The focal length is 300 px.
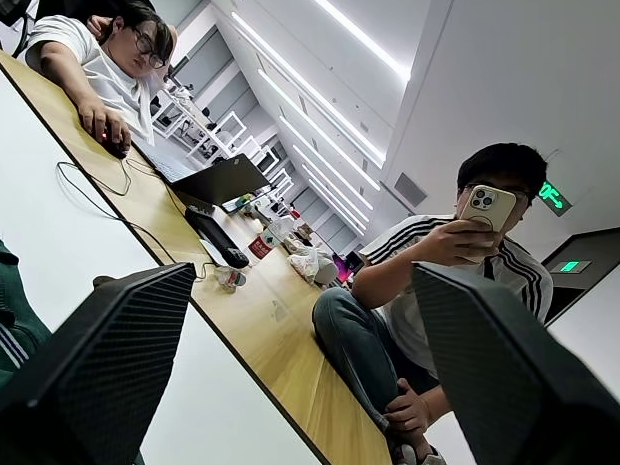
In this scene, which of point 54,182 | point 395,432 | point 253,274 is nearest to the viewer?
point 54,182

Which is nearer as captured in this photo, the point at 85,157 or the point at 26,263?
the point at 26,263

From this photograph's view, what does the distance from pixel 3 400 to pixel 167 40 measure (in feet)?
4.77

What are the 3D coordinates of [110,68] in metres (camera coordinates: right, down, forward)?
(-0.675, -0.553, 1.059)

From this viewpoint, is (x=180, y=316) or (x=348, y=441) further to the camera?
(x=348, y=441)

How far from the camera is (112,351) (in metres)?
0.06

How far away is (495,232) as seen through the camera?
632mm

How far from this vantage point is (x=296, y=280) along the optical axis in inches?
52.84

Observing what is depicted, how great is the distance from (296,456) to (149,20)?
4.562ft

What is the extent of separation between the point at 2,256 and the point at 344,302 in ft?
2.38

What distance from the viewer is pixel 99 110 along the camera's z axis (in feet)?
2.33

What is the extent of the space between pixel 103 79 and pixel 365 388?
123.7 cm

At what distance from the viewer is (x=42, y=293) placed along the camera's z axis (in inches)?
10.60

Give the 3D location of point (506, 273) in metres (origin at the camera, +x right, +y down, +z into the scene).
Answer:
(0.568, 0.120, 0.881)

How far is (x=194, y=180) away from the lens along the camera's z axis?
901 millimetres

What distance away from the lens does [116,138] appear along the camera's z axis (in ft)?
2.30

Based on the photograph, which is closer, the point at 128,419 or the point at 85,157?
the point at 128,419

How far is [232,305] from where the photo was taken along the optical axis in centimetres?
57.9

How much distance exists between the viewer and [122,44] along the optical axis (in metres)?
1.09

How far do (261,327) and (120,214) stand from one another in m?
0.33

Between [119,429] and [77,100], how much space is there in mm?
916

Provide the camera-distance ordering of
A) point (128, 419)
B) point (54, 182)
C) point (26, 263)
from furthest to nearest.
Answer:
point (54, 182), point (26, 263), point (128, 419)

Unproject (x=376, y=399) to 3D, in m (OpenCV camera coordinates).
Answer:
(0.169, 0.425, 0.749)
